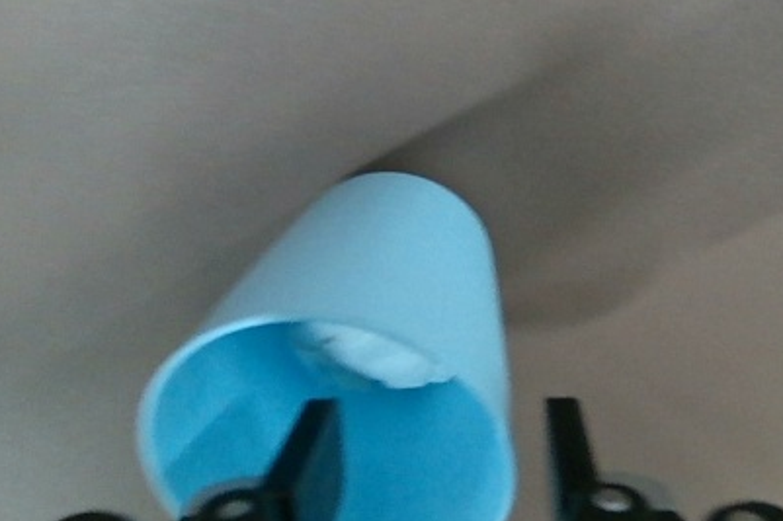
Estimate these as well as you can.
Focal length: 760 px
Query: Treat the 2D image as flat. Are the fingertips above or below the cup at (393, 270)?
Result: In the 2D image, the fingertips are below the cup at (393, 270).
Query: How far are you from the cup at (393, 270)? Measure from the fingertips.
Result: I'd put it at 3.7 centimetres.
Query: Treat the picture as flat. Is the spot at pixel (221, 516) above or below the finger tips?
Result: In the picture, the spot at pixel (221, 516) is below the finger tips.
